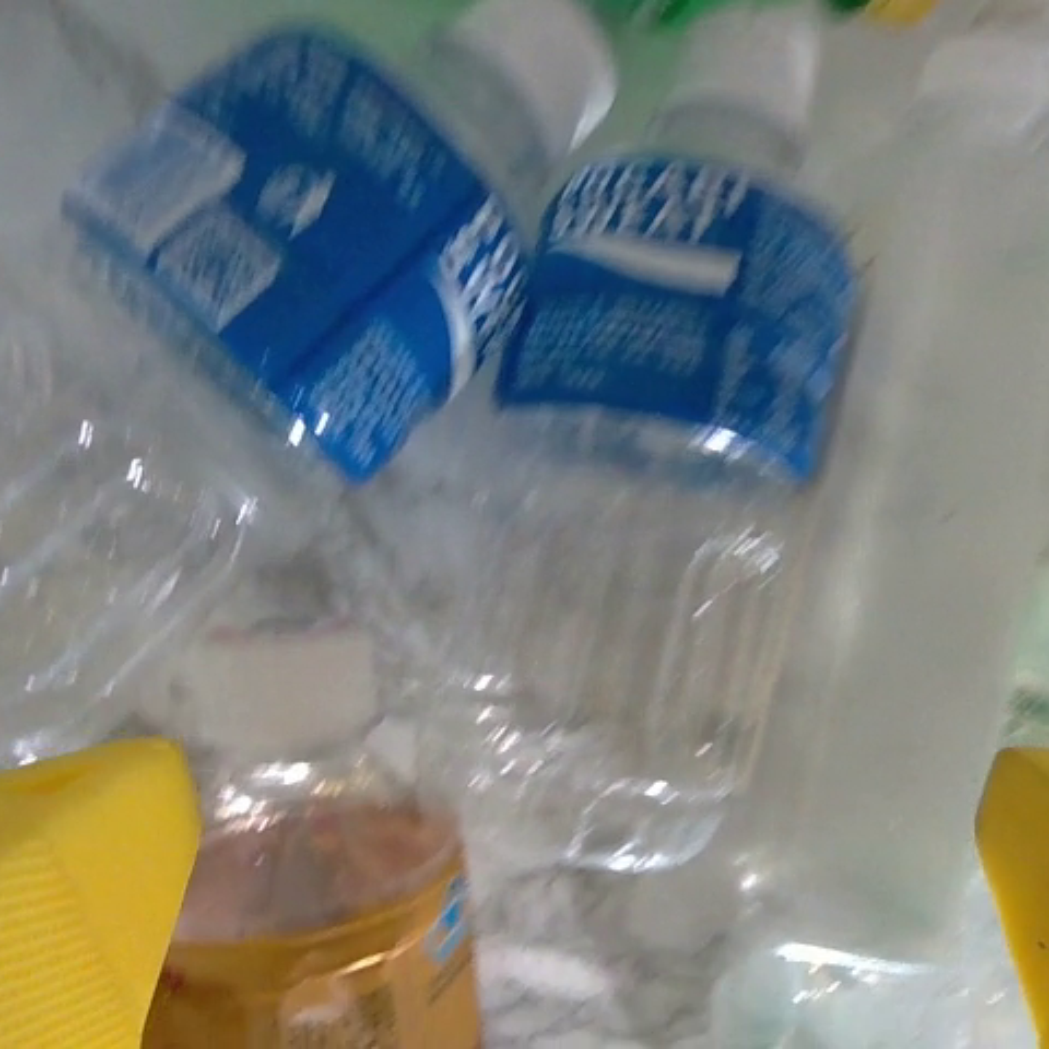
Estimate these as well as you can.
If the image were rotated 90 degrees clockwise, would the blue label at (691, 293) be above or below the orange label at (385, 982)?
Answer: below
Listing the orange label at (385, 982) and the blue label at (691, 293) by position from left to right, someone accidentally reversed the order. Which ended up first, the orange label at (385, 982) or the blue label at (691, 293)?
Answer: the blue label
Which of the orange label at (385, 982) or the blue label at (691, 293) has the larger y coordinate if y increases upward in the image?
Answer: the blue label
